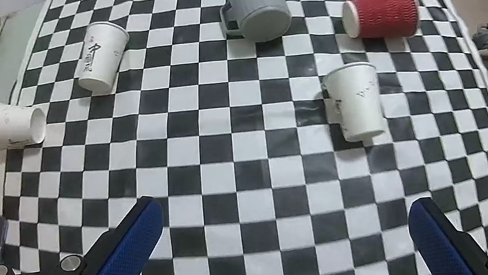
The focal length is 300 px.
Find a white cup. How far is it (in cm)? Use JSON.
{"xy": [355, 101], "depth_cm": 34.5}
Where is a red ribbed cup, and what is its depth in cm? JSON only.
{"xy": [381, 12], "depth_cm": 40.5}
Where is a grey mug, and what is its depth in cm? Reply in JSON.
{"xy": [256, 7], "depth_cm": 37.6}
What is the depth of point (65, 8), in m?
0.442
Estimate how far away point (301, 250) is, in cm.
32.0
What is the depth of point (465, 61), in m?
0.470
